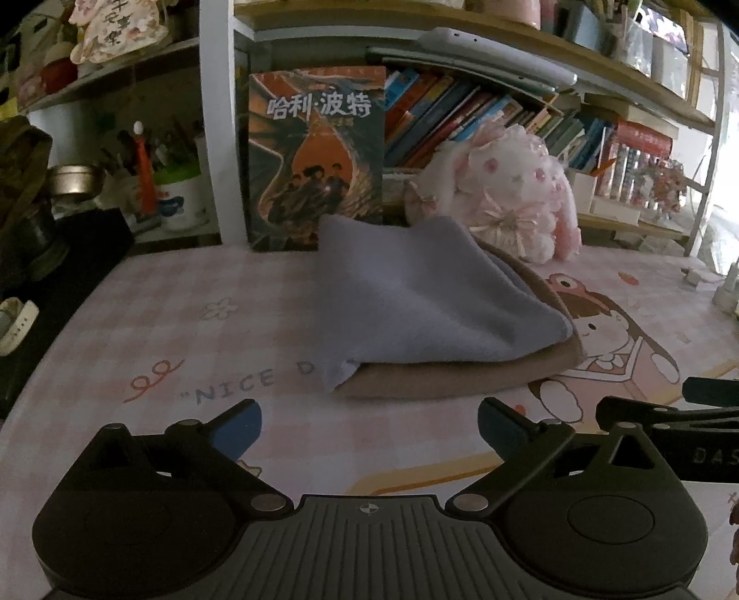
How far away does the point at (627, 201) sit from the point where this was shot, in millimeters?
The range from the camera to the point at (627, 201) is 512 mm.

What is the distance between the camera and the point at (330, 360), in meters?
From the lens, the point at (330, 360) is about 0.222 m away.

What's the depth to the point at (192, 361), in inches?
In this image, the depth of the point at (192, 361) is roughly 10.2 in.

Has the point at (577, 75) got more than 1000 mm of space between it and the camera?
Nope.

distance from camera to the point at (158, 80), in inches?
Measured from the camera, the point at (158, 80) is 18.9 in away.

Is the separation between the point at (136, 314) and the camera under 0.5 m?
Yep.

